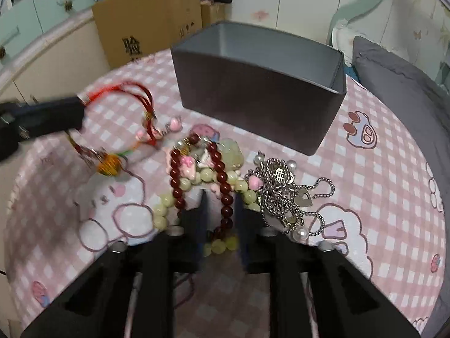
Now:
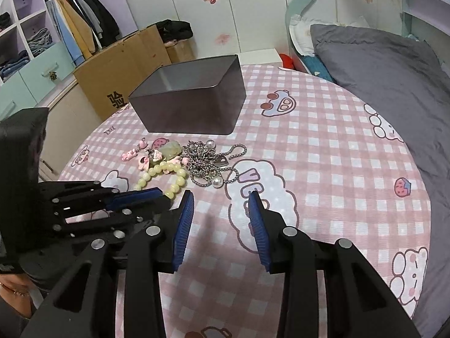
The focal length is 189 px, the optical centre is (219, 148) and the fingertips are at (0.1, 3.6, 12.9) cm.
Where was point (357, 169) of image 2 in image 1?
[416, 239]
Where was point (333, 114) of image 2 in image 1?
[406, 166]
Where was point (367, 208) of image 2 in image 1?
[413, 281]
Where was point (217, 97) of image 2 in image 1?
[331, 107]
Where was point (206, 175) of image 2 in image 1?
[284, 217]
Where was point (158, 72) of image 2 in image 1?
[216, 29]
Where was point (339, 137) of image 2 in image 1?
[409, 197]
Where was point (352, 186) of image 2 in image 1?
[410, 258]
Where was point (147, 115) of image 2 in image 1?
[190, 82]
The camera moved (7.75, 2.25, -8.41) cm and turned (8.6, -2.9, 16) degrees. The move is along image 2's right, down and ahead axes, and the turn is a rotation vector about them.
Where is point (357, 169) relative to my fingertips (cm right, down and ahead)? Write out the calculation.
In image 1: (416, 239)
Lens distortion: too large to triangulate
Depth ≈ 14.9 cm
Right of the camera ≈ 13.6 cm
Down from the camera ≈ 2.0 cm
From the fingertips = (right, down, depth) - fingertips = (13.6, 2.0, 14.9) - (0.1, 3.6, 12.9) = (13.5, -1.6, 2.0) cm
Between the fingers? no
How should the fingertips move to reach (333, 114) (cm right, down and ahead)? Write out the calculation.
In image 1: (406, 166)
Lens distortion: too large to triangulate
Depth ≈ 20.8 cm
Right of the camera ≈ 14.6 cm
Down from the camera ≈ -4.4 cm
From the fingertips = (right, down, depth) - fingertips = (14.6, -4.4, 20.8) - (0.1, 3.6, 12.9) = (14.5, -8.0, 7.9) cm
Between the fingers? no
